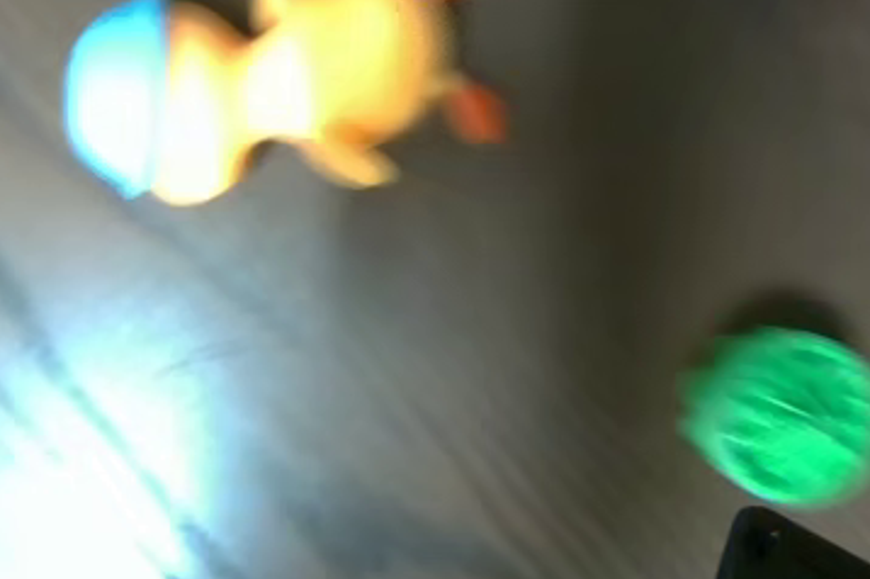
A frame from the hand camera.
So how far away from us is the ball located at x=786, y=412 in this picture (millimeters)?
235 millimeters

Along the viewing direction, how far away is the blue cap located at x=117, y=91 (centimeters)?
20.5 centimeters

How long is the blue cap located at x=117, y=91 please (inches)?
1.9 inches

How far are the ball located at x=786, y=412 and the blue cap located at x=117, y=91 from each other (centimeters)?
21.3 centimeters

